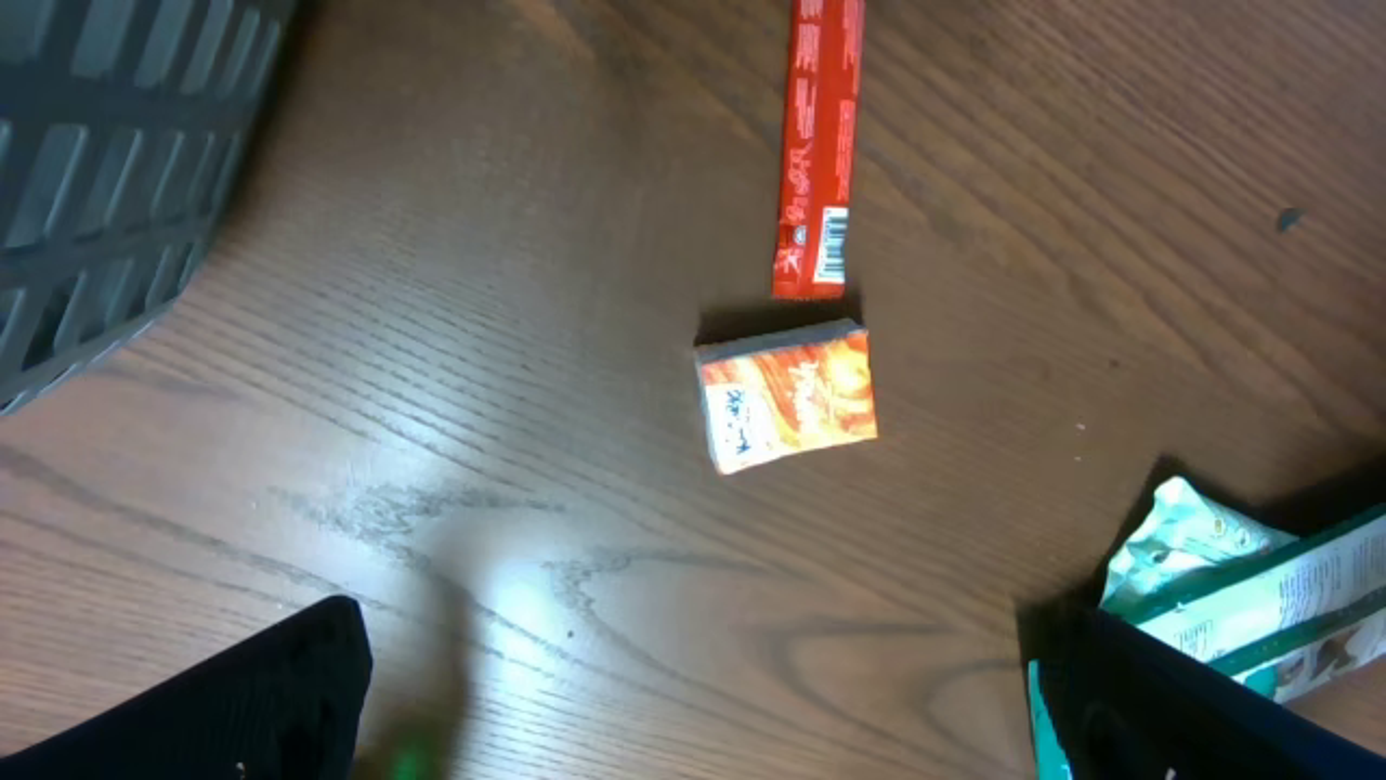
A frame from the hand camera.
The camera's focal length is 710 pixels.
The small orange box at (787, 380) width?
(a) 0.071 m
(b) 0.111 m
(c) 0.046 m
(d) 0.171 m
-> a
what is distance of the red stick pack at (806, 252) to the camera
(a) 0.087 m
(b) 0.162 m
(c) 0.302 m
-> c
